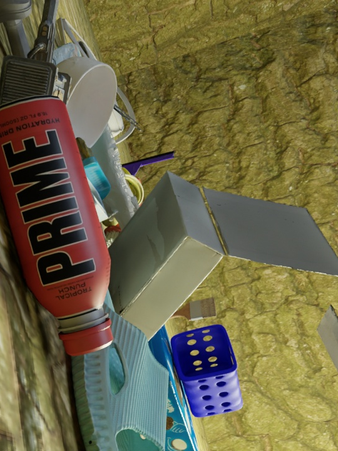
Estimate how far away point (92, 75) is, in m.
0.999
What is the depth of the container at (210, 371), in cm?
86.1
